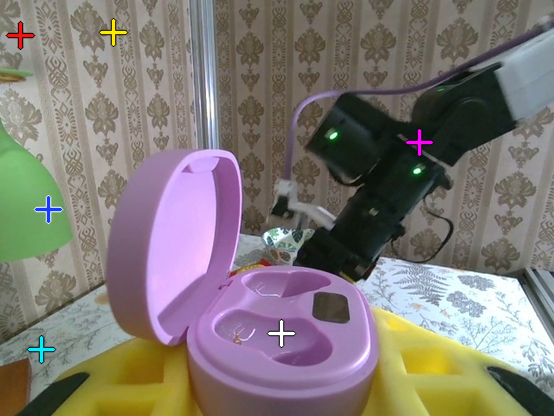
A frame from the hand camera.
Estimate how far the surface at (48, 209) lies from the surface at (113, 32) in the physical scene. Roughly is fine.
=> 16 inches
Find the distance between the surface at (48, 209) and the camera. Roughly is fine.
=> 13 inches
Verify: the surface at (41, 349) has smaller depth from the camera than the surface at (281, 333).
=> no
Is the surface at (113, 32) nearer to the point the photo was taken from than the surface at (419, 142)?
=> no
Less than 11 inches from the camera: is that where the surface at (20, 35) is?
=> no
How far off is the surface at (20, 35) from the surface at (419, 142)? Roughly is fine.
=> 21 inches
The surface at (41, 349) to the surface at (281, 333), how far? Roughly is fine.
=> 20 inches
